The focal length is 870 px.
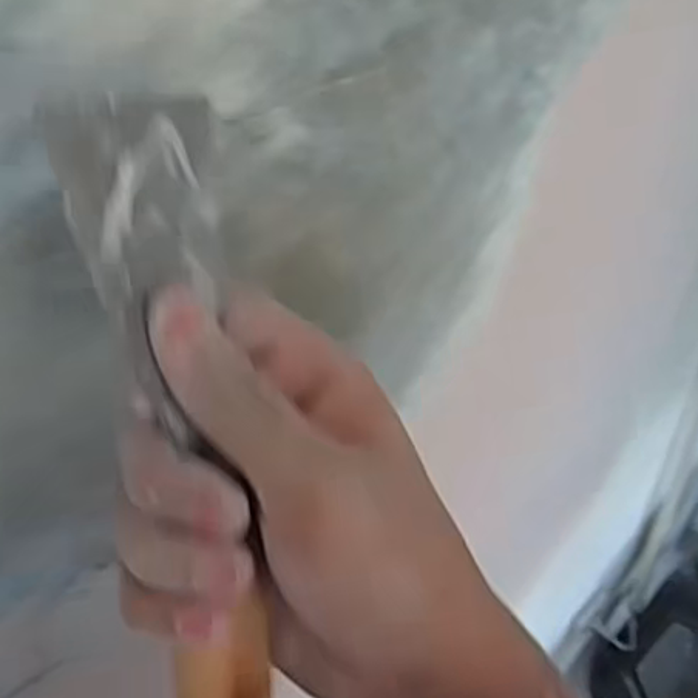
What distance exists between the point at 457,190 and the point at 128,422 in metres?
0.24

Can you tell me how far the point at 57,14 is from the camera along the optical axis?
22.4 centimetres

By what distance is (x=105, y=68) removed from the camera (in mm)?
242

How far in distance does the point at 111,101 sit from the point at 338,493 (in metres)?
0.10

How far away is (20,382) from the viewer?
0.28 meters

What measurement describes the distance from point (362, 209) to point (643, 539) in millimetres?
1106

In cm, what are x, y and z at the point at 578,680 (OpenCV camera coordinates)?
(41.8, 58.7, 158.3)

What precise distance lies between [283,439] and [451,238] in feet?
0.79

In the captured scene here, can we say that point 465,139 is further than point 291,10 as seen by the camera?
Yes

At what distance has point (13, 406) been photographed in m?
0.28

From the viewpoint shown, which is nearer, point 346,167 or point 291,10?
point 291,10

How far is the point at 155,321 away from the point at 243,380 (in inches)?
0.98

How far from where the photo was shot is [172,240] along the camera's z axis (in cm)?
22.2

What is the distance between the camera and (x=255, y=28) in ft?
0.89

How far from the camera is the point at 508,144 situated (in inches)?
16.50

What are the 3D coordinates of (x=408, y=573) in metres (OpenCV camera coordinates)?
(0.016, 0.055, 0.220)

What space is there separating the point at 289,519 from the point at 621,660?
1408 mm

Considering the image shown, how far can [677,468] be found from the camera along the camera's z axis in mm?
1196

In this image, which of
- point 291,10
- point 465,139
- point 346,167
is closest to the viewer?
point 291,10

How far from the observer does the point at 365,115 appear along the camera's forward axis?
330 mm

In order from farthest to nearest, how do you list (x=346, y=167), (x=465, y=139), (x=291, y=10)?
(x=465, y=139)
(x=346, y=167)
(x=291, y=10)

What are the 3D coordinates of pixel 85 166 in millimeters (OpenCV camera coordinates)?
(-56, -40, 192)
